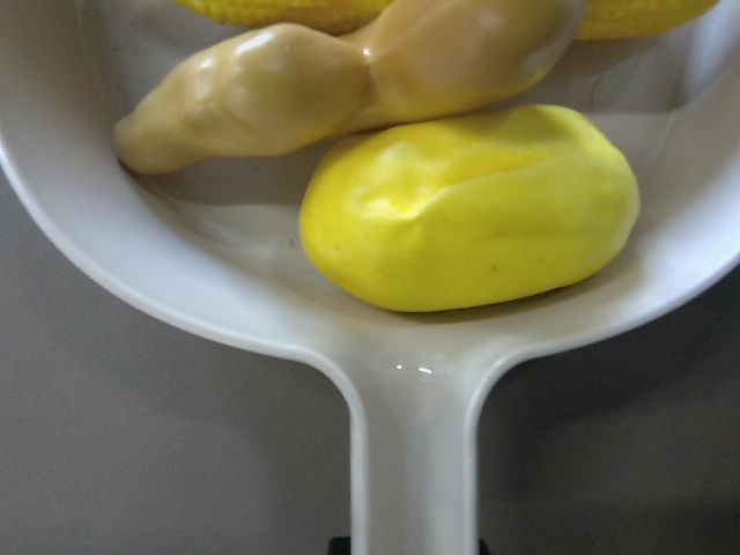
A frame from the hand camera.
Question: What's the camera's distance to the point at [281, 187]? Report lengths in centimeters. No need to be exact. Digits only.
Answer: 18

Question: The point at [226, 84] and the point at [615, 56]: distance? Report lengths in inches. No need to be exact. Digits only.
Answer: 5

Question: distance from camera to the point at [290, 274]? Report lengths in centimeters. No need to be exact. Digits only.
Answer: 17

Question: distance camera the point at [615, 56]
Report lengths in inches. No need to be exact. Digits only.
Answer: 7

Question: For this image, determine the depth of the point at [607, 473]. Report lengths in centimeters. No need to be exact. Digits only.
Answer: 19

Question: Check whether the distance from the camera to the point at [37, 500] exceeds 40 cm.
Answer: no

